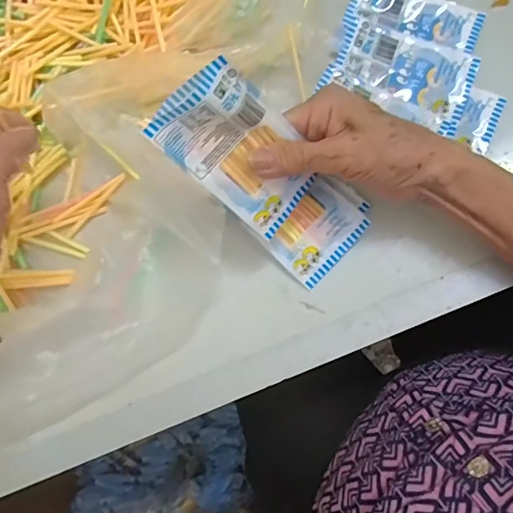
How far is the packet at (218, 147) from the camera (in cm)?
29.2
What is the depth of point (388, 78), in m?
0.37
